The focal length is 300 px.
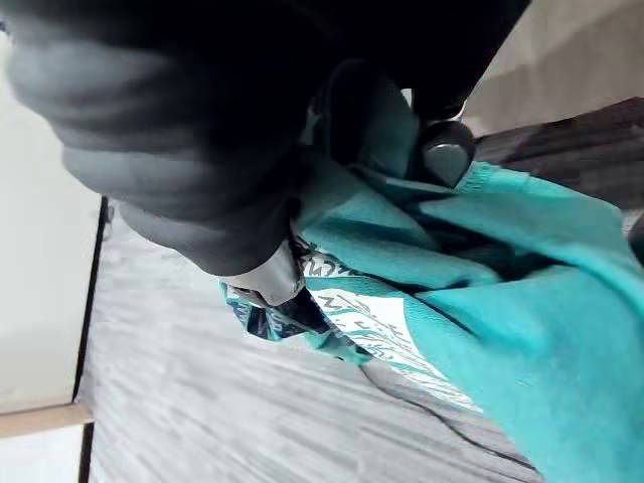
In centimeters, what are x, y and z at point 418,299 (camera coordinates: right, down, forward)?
(2.7, 1.2, 8.1)

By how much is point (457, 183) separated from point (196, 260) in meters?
0.087

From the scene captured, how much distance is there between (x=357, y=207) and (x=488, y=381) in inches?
2.17

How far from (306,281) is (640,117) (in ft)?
1.101

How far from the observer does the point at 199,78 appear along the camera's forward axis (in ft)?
0.147

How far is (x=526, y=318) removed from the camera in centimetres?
6.9

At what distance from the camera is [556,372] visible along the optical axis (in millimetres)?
71

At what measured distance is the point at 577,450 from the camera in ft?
0.244

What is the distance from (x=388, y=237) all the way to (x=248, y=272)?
0.040m

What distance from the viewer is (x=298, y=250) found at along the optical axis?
0.094 metres

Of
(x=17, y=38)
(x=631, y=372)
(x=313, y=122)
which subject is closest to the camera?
(x=17, y=38)

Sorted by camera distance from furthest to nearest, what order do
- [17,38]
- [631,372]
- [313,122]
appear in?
[313,122] → [631,372] → [17,38]

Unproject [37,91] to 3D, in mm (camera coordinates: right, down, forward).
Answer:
(-45, -26, 49)

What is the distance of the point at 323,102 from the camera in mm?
88

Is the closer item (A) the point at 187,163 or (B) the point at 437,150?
(A) the point at 187,163

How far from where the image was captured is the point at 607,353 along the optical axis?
0.068 metres

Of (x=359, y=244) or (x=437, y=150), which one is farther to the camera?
(x=437, y=150)

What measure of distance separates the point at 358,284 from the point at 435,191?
3.4 centimetres

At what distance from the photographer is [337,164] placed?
0.081 meters

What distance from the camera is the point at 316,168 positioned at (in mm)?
79

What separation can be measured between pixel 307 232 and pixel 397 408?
79.7cm

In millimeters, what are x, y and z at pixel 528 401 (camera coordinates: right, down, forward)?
(54, 38, 77)
